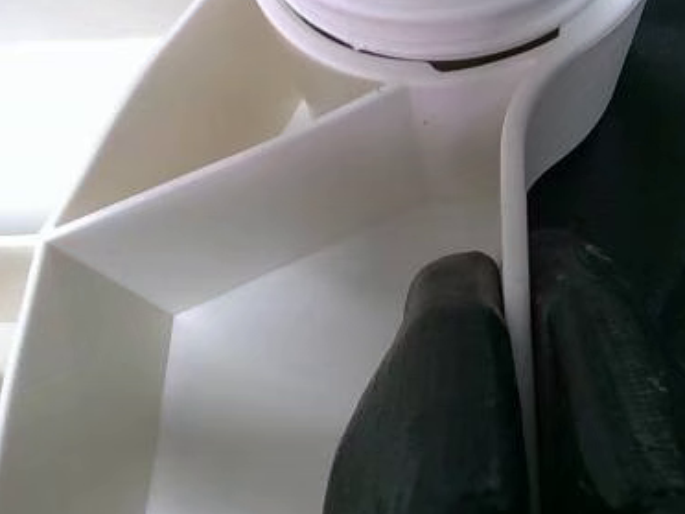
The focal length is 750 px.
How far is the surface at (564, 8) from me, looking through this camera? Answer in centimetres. Around 8.8 cm.
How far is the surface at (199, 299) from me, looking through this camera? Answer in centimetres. Around 14.0 cm.
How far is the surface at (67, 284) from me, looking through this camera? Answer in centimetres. Around 11.9 cm.
